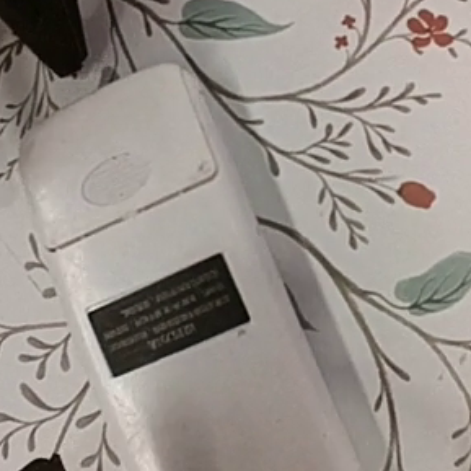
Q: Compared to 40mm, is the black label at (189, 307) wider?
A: No
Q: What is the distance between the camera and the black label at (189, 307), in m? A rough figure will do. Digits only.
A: 0.12
